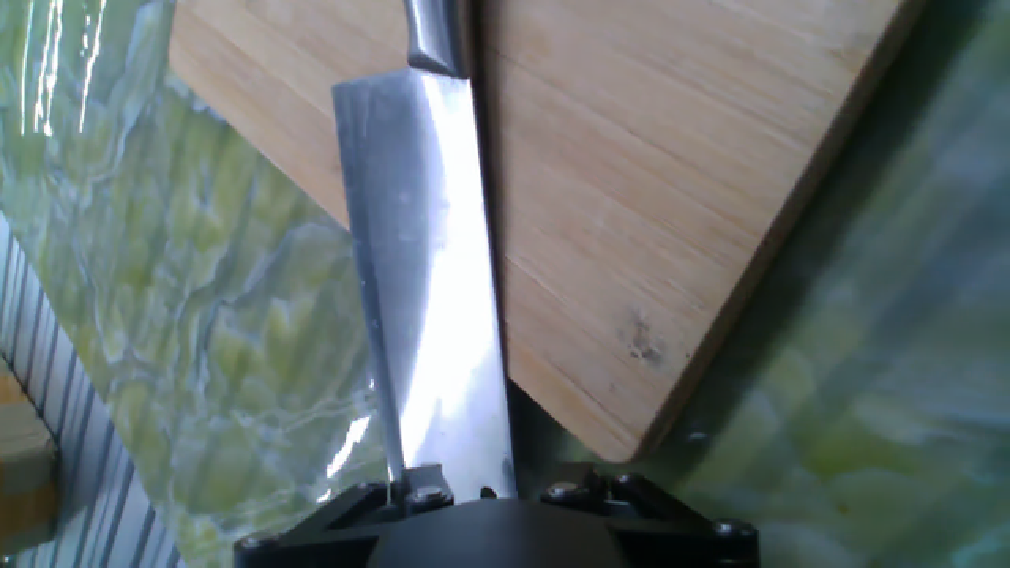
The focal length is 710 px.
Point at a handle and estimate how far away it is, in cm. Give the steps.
Pixel: (439, 54)
Edge pixels: (409, 39), (471, 39)
Apparent size = 471 - 409 = 62 px
Actual size ~ 2.2 cm
Distance from the camera = focal length * actual size / apparent size = 710 * 2.2 / 62 = 25.2 cm
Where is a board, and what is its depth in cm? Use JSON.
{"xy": [674, 104], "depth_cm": 20.4}
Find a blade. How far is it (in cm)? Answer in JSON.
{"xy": [404, 109], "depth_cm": 26.4}
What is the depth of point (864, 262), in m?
0.19
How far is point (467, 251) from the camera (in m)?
0.26
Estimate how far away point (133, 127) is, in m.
0.47
